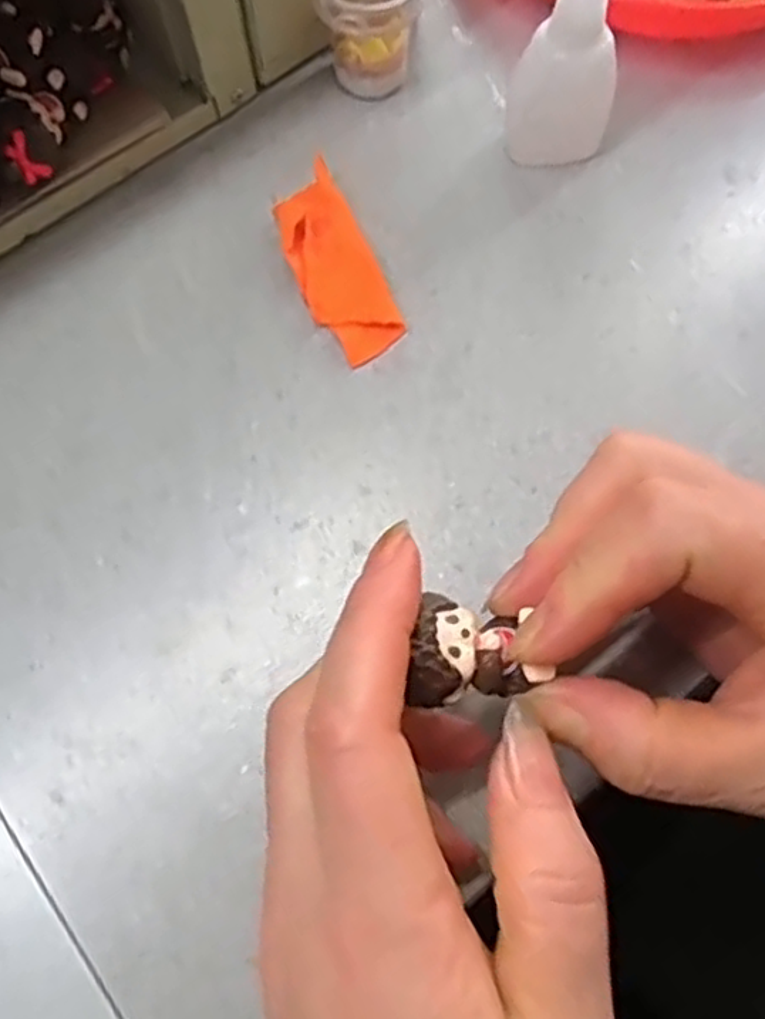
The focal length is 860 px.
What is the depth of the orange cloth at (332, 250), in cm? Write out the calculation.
Edge pixels: (294, 193), (379, 356)
Physical span ≈ 6.3 cm
Span in pixels = sqrt((379 - 294)^2 + (356 - 193)^2) = 184 px
Depth = focal length * physical span / span in pixels = 860 * 6.3 / 184 = 29.4 cm
